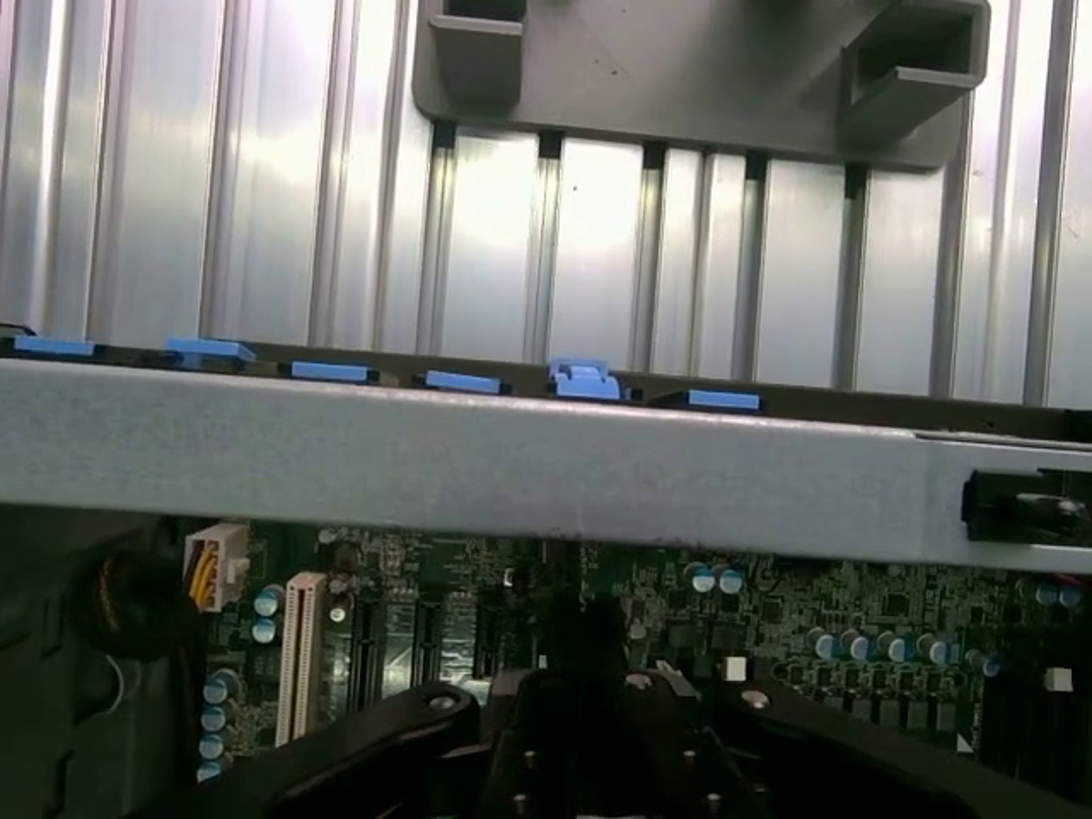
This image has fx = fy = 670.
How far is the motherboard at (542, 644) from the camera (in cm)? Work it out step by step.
Physical size ≈ 29.4 cm
Edge pixels: (206, 651), (1049, 635)
Size in pixels = √((1049 - 206)² + (651 - 635)²) = 843 px
Distance from the camera = focal length · physical size / size in pixels = 670 · 29.4 / 843 = 23.4 cm
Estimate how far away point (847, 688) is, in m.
0.23
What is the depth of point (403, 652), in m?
0.23
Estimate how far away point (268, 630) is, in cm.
21.7
